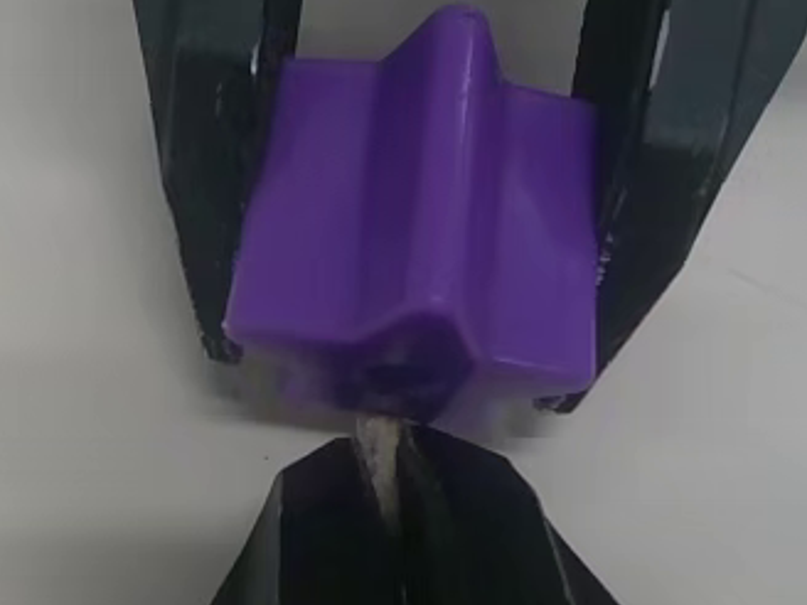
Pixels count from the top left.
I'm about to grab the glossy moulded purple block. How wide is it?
Measured across, the glossy moulded purple block comes to 1.2 inches.
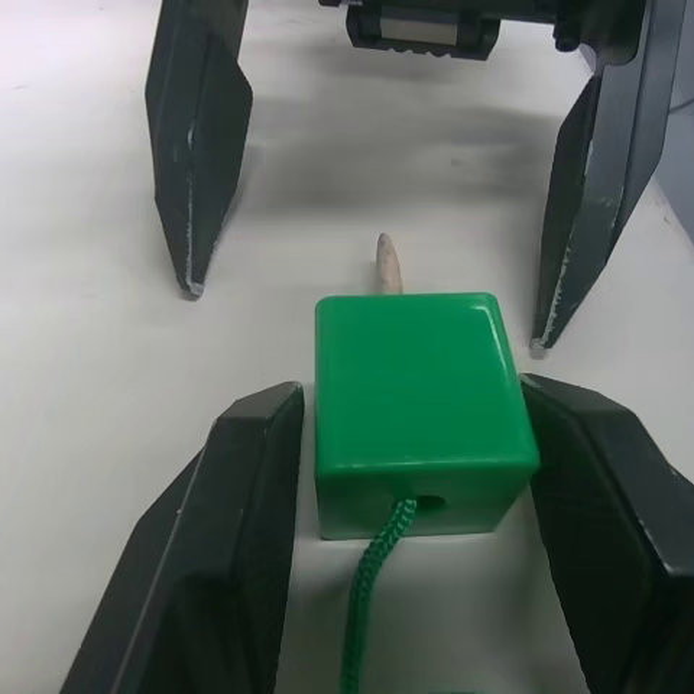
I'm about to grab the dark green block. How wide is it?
Measured across, the dark green block comes to 1.2 inches.
